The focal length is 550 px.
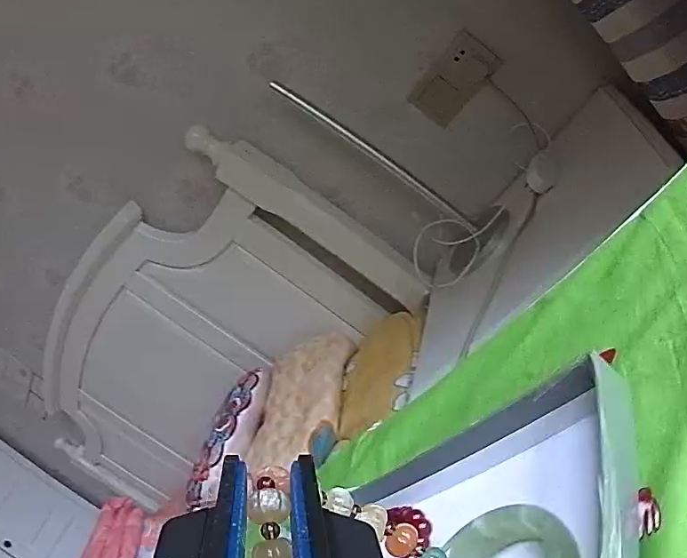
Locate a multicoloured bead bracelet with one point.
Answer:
(272,556)

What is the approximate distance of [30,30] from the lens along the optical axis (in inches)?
40.03

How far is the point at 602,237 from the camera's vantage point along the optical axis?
1.979 ft

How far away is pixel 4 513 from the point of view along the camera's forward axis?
1910 mm

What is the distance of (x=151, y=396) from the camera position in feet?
5.046

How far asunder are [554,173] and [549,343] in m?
0.587

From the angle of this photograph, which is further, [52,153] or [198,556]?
[52,153]

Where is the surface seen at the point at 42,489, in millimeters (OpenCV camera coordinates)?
(-1355, 940, 2081)

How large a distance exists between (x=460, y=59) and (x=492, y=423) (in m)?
0.797

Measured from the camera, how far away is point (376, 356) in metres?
1.059

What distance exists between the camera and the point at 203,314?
130.7cm

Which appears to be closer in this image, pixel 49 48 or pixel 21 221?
pixel 49 48

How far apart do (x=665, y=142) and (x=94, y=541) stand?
1.492 m

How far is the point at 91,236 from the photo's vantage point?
4.318ft

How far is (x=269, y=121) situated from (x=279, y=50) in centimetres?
14.8

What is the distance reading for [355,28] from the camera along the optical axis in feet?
2.993

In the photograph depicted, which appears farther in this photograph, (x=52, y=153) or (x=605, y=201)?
(x=52, y=153)

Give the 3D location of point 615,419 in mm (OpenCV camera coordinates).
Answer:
(111, 53, 196)
